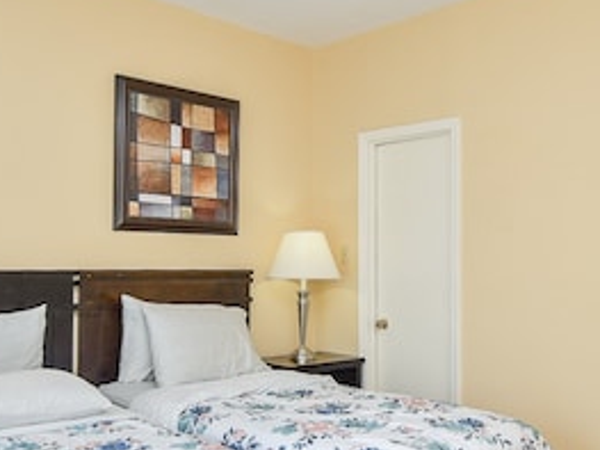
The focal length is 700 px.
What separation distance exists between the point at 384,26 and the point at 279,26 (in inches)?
24.1

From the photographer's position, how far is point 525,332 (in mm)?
3362

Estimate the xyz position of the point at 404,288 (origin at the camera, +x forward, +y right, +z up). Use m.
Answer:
(4.03, 0.61, -0.37)

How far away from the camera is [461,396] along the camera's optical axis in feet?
11.8

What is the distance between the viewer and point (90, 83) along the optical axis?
352 centimetres

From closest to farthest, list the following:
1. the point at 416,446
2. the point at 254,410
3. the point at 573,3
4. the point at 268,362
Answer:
the point at 416,446
the point at 254,410
the point at 573,3
the point at 268,362

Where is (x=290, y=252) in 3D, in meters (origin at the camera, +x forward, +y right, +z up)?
(3.98, -0.05, -0.16)

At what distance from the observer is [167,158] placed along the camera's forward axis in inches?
149

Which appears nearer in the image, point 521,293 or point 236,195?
point 521,293

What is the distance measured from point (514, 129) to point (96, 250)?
84.7 inches

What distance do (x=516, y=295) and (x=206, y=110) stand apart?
6.36ft

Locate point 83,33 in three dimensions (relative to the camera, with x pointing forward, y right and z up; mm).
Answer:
(3503, -1047, 928)

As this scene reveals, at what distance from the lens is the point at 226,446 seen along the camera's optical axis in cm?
245

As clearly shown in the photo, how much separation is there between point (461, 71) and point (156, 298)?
6.53 ft

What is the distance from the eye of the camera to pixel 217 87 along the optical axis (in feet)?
13.3

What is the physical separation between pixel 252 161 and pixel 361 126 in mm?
686

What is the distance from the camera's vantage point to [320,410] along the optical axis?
8.96 feet

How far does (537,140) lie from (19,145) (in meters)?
2.42

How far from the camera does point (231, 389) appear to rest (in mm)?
3133

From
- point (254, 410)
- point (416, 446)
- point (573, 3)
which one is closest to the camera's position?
point (416, 446)

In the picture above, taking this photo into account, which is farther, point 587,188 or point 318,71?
point 318,71

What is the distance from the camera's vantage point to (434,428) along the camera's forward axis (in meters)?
2.41

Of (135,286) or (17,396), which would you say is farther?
(135,286)
